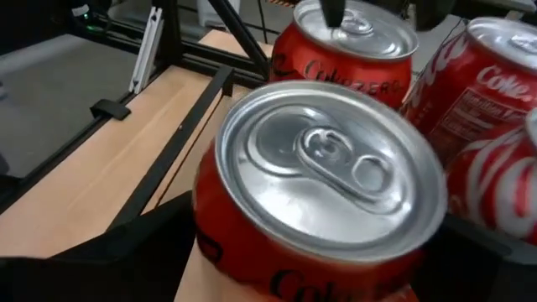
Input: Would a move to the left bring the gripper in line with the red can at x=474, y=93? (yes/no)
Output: no
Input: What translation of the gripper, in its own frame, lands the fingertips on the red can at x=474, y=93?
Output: 8.2 cm right; 3.8 cm up; 2.6 cm forward
